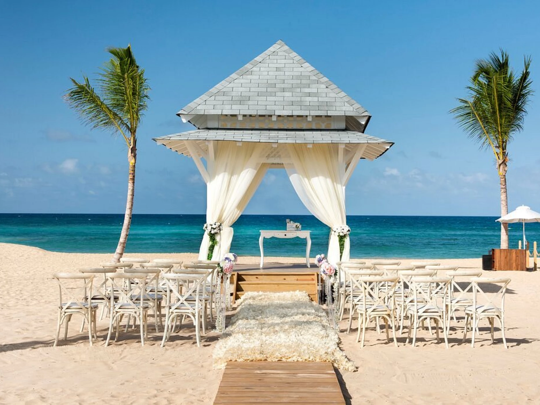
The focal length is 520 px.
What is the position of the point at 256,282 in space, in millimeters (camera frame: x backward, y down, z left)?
(-9302, 1430, 237)

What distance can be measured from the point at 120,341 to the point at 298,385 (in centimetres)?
278

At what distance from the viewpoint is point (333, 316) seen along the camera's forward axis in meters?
6.75

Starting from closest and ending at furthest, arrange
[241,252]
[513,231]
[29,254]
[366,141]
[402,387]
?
[402,387] → [366,141] → [29,254] → [241,252] → [513,231]

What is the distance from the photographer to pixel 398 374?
192 inches

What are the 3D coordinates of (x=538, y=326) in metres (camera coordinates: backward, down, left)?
(-7.35, 1.77, -3.85)

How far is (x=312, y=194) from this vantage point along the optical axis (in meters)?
9.32

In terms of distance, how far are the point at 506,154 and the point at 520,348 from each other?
10508mm

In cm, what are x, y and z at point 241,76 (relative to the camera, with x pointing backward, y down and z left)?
(-1030, -250, 57)

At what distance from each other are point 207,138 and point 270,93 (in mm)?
1773

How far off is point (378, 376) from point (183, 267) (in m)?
3.59

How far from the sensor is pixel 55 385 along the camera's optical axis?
14.6 ft

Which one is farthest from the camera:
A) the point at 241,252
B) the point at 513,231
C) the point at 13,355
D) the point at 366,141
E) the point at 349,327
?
the point at 513,231

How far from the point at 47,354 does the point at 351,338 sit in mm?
3474

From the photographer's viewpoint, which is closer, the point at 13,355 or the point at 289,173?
the point at 13,355

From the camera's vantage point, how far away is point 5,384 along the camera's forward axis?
4.49 m

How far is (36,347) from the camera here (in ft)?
19.0

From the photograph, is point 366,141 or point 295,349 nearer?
point 295,349

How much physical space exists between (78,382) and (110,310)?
161cm

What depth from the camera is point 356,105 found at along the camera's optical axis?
31.7 ft

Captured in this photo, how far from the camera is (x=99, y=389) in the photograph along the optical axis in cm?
434

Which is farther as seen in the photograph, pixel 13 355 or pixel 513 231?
pixel 513 231

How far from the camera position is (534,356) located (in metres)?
5.57
